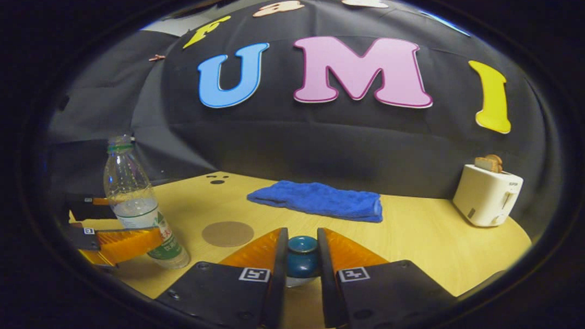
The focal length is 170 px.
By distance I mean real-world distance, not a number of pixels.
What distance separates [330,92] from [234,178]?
1.572 ft

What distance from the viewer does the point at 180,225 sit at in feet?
0.850

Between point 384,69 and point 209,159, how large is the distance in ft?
2.489

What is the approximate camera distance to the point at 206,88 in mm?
522

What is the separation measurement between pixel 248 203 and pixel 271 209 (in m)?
0.068

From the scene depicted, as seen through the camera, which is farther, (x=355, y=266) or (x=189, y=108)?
(x=189, y=108)

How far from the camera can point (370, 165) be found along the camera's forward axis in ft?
1.449

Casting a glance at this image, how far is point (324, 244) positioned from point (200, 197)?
431 millimetres

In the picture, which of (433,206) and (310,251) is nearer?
(310,251)

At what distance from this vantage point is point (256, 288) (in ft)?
0.159

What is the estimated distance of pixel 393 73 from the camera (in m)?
0.310

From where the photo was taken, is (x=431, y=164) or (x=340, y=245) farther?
(x=431, y=164)

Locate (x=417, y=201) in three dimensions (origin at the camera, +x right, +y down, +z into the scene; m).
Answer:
(0.394, 0.122, 0.391)

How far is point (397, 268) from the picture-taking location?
0.053 metres

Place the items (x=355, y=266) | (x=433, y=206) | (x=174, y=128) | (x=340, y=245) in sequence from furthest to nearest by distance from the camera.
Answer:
1. (x=174, y=128)
2. (x=433, y=206)
3. (x=340, y=245)
4. (x=355, y=266)

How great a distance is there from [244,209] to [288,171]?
0.767 ft

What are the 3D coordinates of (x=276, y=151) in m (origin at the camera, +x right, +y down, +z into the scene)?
(-0.053, -0.047, 0.544)

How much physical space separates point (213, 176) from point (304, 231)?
505 millimetres

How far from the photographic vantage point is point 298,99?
444 mm

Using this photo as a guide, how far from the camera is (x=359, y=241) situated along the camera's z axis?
0.240 m

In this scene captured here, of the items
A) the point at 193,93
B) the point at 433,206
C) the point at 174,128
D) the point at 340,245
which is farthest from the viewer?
the point at 174,128

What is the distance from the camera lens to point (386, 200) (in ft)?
1.368

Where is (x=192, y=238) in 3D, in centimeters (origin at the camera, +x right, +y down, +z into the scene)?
(-18.4, 14.6, 22.4)
